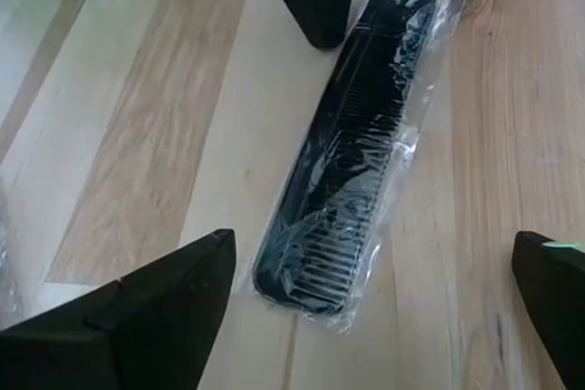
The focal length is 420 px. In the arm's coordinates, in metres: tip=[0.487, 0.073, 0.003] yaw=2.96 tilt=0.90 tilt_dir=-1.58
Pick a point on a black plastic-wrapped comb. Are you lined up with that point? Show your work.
Black plastic-wrapped comb: at (312, 259)
Spot straight below the gripper: (381, 262)
Offset right in the image ≈ -0.021 m
Offset up in the image ≈ 0.002 m
Image right, in the arm's axes = (cos(yaw), sin(yaw)) = (cos(2.96), sin(2.96)) = (-0.984, 0.181)
Image up, in the arm's axes = (-sin(yaw), cos(yaw)) = (-0.181, -0.984)
Move = offset right · image right + offset up · image up = -0.021 · (-0.984, 0.181) + 0.002 · (-0.181, -0.984) = (0.020, -0.006) m
New position = tip + move = (0.487, 0.073) + (0.020, -0.006) = (0.507, 0.067) m
Length of the move = √(0.020² + (-0.006)²) = 0.021 m
Lined up (within 0.02 m)? 0.021 ≥ 0.02, so no
